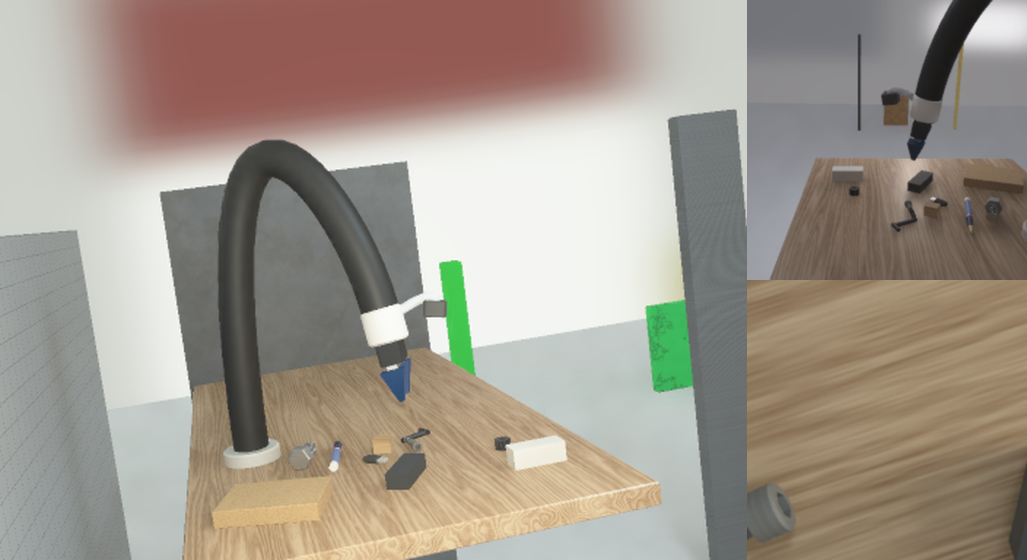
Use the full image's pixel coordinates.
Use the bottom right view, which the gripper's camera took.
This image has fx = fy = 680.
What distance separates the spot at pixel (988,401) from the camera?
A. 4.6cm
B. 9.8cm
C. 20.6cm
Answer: C
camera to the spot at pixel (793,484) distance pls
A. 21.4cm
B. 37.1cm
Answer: A
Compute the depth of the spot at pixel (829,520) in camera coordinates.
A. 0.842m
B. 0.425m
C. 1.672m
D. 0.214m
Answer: D
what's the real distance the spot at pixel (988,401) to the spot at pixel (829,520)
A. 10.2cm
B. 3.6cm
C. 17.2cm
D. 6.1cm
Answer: D
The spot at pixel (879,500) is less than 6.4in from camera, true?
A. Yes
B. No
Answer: B
